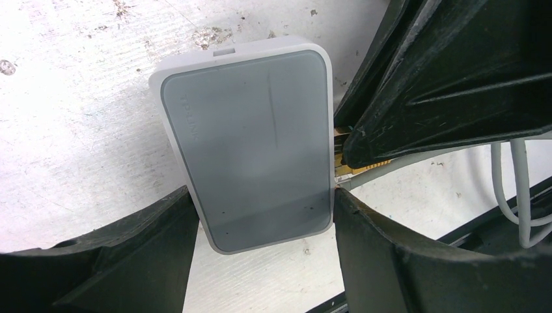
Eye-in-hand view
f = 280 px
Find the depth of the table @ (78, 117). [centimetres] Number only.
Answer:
15.0
